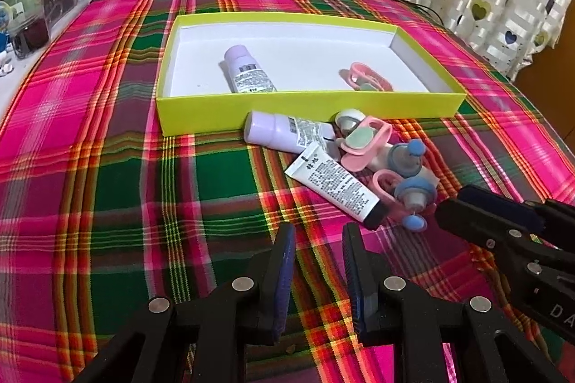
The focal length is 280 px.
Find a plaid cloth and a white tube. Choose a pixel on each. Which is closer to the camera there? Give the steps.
Plaid cloth: at (97, 209), depth ≈ 13.5 cm
White tube: at (337, 186), depth ≈ 17.3 cm
Depths: 13.5 < 17.3
Answer: plaid cloth
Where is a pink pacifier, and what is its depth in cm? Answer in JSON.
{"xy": [367, 78], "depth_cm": 25.5}
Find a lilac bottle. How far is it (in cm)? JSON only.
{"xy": [283, 130], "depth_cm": 18.8}
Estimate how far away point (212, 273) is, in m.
0.133
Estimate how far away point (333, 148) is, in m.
0.202
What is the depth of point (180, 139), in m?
0.186
